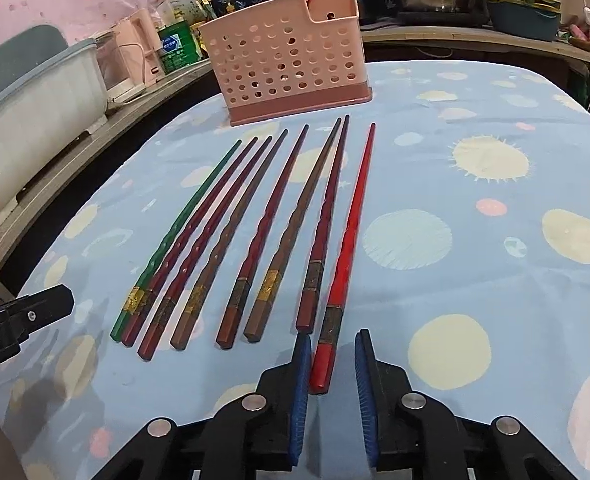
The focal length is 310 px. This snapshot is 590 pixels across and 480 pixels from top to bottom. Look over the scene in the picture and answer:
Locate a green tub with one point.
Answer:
[522,15]

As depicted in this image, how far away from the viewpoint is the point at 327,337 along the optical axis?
129 millimetres

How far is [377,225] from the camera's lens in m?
0.174

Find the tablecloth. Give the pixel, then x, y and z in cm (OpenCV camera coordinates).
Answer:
(533, 230), at (13.2, -0.8, 13.6)

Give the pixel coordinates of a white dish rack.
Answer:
[17,148]

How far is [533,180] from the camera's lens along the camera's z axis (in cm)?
16.4

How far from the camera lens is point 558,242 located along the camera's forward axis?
125 mm

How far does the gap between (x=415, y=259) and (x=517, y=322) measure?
60mm

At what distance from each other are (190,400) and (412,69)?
49.9 centimetres

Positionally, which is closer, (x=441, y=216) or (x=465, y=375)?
(x=465, y=375)

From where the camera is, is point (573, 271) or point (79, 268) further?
point (79, 268)

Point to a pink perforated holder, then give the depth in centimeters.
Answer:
(284,60), 31.3 centimeters

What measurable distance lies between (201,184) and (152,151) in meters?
0.214

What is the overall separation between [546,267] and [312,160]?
0.619 ft

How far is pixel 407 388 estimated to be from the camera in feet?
0.256

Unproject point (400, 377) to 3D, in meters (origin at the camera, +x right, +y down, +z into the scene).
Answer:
(0.031, 0.041, 0.084)

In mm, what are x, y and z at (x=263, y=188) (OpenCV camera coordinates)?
(-25, -40, 240)

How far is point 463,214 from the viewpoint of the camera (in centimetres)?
16.1

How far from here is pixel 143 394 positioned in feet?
0.444

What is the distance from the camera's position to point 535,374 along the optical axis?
87mm

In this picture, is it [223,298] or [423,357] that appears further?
[223,298]
